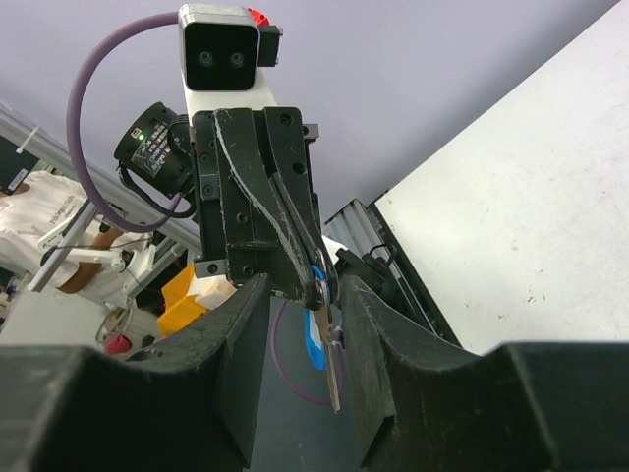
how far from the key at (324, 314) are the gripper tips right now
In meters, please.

0.025 m

